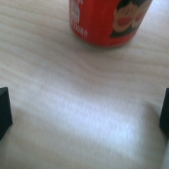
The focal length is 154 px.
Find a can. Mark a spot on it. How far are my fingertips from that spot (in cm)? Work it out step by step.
Where the fingertips would meet: at (83, 93), depth ≈ 11.2 cm
Can: at (109, 21), depth ≈ 9.7 cm
Ahead = object depth - fingertip depth = 9.7 - 11.2 = -1.5 cm
Right of the fingertips ≈ 1.5 cm
Down from the fingertips ≈ -4.6 cm
Straight-line distance = √(ahead² + right² + down²) = √((-1.5)² + 1.5² + (-4.6)²) = 5.1 cm
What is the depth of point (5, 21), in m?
0.14
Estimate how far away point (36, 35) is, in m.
0.13
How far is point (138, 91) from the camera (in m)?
0.11
